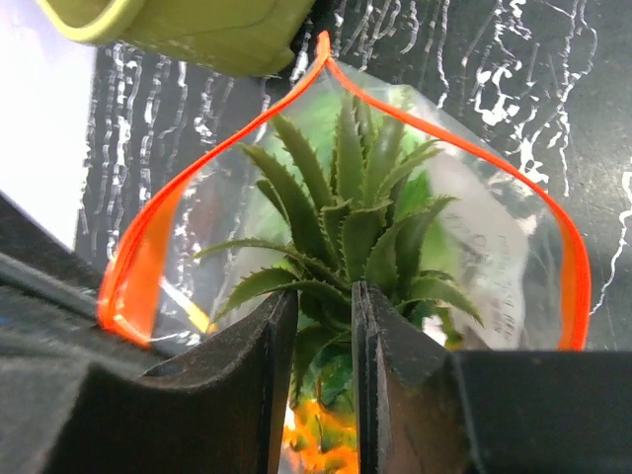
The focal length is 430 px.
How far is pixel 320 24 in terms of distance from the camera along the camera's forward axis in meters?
0.39

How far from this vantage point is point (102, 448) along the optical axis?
36 millimetres

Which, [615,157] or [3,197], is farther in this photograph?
[615,157]

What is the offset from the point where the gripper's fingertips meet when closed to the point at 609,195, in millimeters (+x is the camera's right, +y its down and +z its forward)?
(181, -45, 105)

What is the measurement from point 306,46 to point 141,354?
360mm

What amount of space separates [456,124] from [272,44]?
6.96 inches

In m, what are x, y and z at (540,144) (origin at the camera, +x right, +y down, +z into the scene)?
(0.152, -0.063, 0.279)

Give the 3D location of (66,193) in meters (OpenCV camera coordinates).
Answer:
(-0.375, -0.066, 0.671)

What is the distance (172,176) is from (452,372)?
525mm

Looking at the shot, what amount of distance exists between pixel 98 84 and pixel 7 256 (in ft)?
2.00

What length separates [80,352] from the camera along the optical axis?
9.8cm

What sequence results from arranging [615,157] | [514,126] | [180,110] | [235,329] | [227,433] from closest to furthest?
[227,433]
[235,329]
[615,157]
[514,126]
[180,110]

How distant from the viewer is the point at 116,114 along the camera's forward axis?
59.7 centimetres

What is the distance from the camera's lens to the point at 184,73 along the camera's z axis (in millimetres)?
508

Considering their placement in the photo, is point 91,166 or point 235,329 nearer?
point 235,329

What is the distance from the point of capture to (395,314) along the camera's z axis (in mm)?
109

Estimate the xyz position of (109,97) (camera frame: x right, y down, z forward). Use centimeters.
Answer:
(-28.2, -19.1, 60.6)

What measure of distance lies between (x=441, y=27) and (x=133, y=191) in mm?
426

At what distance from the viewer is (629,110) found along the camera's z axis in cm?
24.8

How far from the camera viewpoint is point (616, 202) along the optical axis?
0.25 m

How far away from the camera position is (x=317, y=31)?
39.2 centimetres

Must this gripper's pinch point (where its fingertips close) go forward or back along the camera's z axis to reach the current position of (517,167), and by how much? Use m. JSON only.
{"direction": "forward", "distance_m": 0.139}

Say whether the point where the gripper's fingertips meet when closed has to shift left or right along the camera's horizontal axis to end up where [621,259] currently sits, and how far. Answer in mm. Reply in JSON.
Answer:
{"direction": "right", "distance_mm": 187}

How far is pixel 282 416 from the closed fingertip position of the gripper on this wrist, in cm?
4.6

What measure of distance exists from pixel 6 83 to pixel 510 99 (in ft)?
2.04

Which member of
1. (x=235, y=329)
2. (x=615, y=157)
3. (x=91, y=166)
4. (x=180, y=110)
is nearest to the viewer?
(x=235, y=329)

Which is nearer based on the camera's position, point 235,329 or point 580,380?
point 580,380
